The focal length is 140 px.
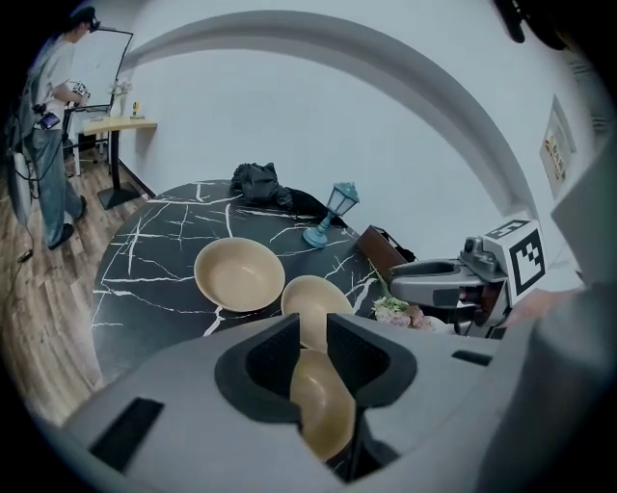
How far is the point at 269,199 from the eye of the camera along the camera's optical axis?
0.43 meters

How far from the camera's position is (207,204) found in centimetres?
30.2

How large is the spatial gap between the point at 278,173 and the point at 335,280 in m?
0.59

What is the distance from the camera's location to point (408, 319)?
258 mm

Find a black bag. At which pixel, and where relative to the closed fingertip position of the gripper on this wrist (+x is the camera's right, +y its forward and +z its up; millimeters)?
(257,182), offset (-160, 276, 232)

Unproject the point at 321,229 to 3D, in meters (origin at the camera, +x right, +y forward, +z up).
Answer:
(0.030, 0.396, 0.041)

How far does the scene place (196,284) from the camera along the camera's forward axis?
170 millimetres

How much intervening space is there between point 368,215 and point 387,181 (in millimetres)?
179

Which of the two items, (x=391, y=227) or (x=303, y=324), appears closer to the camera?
(x=303, y=324)

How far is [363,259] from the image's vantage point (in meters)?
0.49

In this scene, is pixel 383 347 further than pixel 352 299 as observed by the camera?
No

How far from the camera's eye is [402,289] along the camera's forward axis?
0.478ft

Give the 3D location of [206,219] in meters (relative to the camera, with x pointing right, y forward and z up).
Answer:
(-0.221, 0.269, 0.054)

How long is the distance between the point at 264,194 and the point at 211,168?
628mm

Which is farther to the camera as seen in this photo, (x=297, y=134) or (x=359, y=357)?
(x=297, y=134)

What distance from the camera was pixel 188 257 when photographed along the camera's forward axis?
0.19 m

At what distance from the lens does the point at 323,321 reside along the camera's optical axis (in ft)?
0.73
